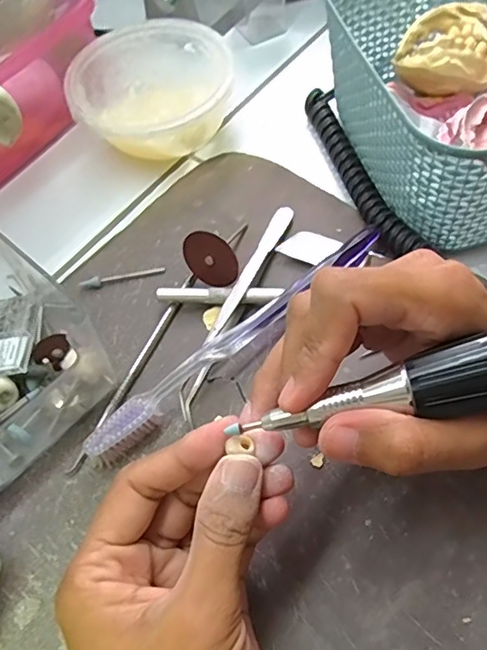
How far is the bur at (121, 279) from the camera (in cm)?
30.5
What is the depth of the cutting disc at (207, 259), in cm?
29.3
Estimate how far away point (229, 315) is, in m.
0.28
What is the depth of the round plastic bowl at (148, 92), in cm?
34.7
